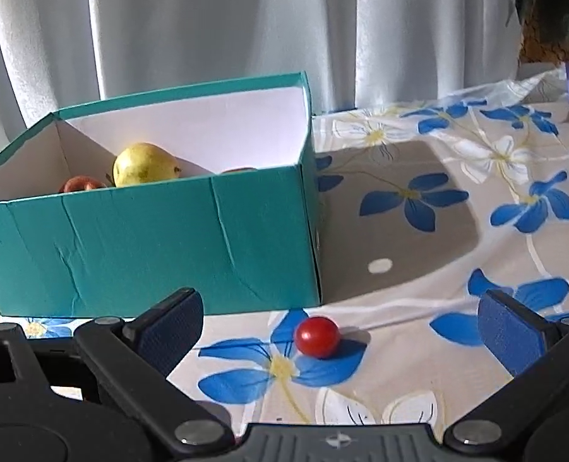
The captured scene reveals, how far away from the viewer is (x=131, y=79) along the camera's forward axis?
0.569 m

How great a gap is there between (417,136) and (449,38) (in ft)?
0.532

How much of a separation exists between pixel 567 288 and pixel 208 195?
0.832 feet

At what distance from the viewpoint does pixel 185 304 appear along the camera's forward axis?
120 mm

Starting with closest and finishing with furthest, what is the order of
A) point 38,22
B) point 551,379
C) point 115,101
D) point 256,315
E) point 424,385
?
point 551,379 → point 424,385 → point 256,315 → point 115,101 → point 38,22

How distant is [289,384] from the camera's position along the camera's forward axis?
27.5cm

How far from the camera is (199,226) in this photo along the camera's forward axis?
289 millimetres

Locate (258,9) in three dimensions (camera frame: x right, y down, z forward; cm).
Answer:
(-3.8, -27.8, 55.2)

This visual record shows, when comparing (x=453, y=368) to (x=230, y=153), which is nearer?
(x=453, y=368)

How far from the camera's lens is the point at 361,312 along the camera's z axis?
0.315 m

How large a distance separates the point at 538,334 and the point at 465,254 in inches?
10.54

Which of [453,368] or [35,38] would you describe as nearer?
[453,368]

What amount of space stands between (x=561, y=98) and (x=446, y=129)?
223 mm

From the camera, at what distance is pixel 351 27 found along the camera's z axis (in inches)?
22.39

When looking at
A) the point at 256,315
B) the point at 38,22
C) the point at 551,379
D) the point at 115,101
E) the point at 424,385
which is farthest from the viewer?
the point at 38,22

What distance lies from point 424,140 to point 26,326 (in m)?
0.452

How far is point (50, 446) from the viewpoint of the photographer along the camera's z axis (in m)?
0.054

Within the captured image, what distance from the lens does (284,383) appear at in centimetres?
27.6

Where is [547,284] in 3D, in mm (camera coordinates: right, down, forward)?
(186, 43, 299)

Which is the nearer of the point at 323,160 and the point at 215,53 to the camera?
the point at 323,160

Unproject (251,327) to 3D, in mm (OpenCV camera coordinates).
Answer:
(-24, 67, 320)

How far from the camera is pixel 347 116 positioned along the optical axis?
23.63 inches

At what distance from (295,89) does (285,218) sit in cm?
20.2
